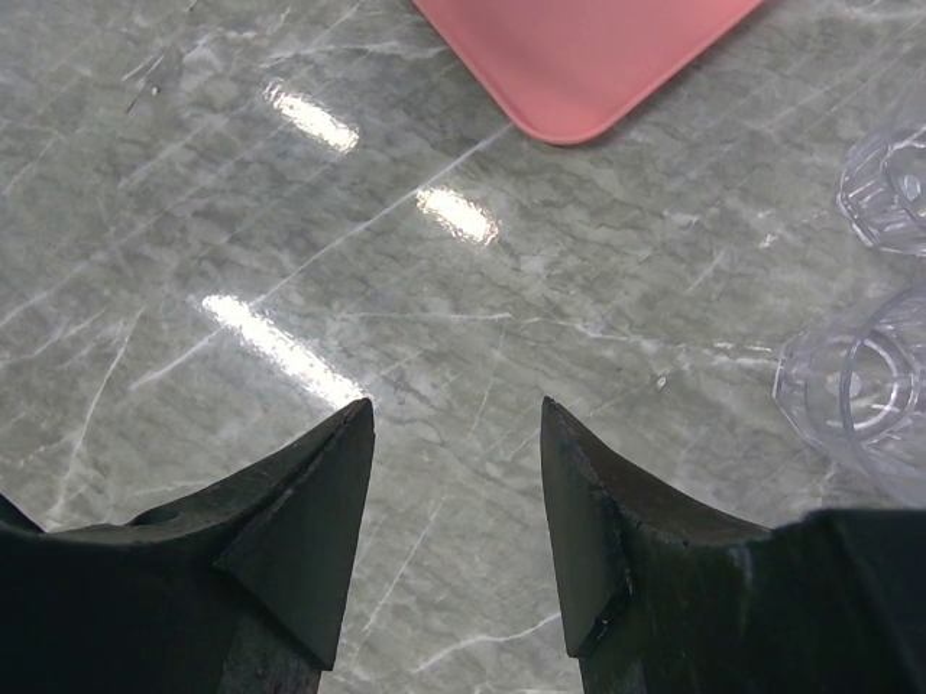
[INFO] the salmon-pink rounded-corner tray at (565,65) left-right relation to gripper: Right
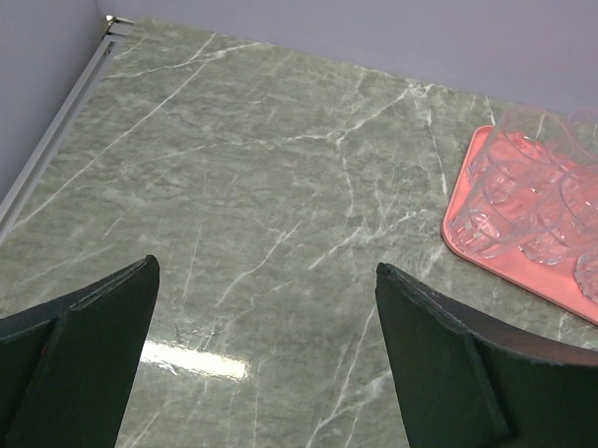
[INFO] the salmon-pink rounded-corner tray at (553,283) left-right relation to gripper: Right
